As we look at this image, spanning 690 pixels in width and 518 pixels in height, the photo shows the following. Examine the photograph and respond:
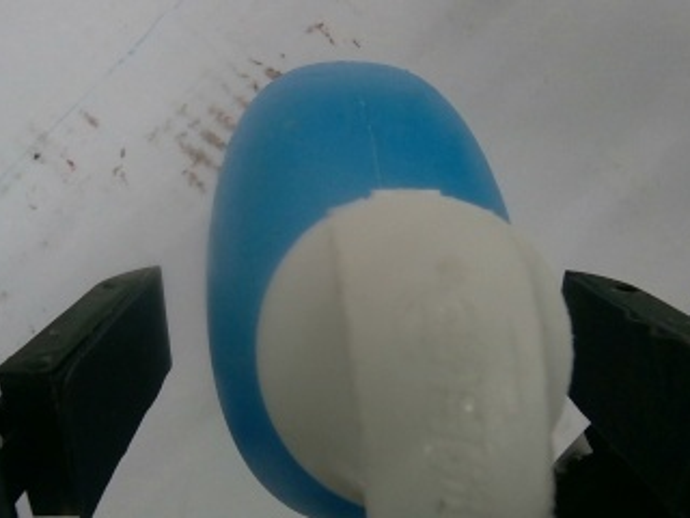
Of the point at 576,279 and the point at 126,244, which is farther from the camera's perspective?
the point at 126,244

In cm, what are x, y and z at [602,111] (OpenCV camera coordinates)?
(13.4, -7.8, 25.4)

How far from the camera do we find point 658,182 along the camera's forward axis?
10.15 inches

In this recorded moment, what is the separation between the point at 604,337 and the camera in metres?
0.085

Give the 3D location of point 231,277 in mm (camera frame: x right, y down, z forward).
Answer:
(-16, 3, 67)

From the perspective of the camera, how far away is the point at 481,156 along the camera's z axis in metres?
0.243

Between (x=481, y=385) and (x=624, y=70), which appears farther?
(x=624, y=70)

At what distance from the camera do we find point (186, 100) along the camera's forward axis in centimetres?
22.8

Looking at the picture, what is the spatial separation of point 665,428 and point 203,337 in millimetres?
194

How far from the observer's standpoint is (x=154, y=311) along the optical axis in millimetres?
93

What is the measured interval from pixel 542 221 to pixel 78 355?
0.768 feet

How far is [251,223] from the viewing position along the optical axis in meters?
0.066

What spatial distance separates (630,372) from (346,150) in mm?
59

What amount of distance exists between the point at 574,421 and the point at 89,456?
0.250 m

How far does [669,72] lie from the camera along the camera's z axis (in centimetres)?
25.9

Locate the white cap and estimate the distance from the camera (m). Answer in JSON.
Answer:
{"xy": [425, 357], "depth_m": 0.039}

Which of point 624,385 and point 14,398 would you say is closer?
point 14,398

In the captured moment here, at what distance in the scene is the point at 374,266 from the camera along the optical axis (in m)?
0.044
